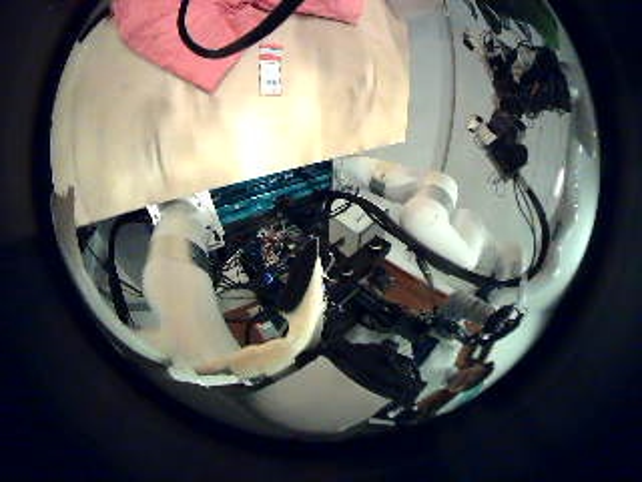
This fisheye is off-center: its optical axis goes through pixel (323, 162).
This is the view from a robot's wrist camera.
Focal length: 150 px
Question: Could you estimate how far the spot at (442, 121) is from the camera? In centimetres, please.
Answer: Depth: 82.7 cm.

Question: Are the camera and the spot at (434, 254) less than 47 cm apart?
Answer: yep

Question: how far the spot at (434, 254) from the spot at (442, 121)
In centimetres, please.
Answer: I'd say 97.9 cm.

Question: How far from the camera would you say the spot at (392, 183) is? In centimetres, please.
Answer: Somewhere near 33.9 cm.

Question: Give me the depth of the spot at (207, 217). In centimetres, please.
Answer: That's 24.7 cm.

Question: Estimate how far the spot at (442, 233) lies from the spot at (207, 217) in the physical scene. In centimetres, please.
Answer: Around 43.6 cm, point to point.

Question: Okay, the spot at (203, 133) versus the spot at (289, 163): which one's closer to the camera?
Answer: Closer: the spot at (203, 133)

